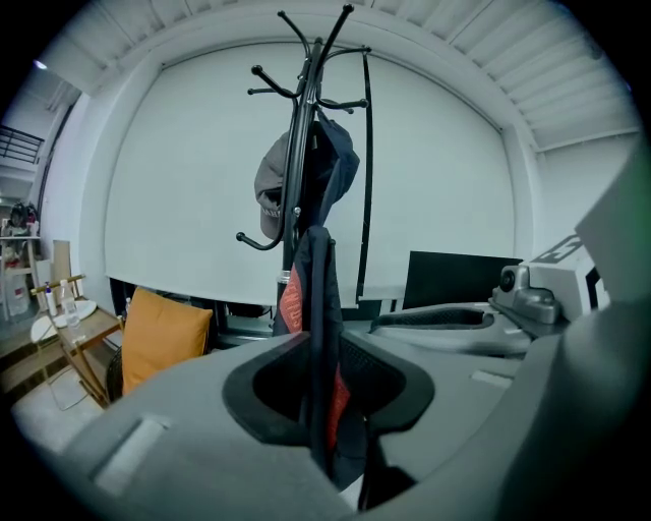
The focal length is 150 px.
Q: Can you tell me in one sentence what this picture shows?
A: A fisheye view of a room with a dark coat stand holding caps and a garment in front of a large pale panel, with grey gripper parts in the foreground and a small table with bottles off to the left.
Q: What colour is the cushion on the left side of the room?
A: The cushion is orange.
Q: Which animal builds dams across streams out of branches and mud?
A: Beavers build dams out of branches and mud.
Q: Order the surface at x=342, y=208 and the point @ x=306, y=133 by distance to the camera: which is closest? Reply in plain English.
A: That would be the point @ x=306, y=133.
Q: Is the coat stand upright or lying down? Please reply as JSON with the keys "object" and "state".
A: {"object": "coat stand", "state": "upright"}
